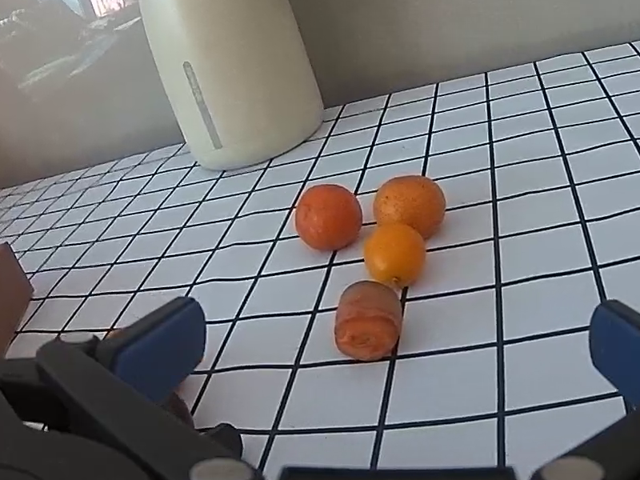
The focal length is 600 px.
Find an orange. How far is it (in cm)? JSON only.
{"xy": [406, 199], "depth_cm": 31.4}
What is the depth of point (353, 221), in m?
0.335
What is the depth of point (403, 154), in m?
0.437
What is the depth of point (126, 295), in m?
0.358
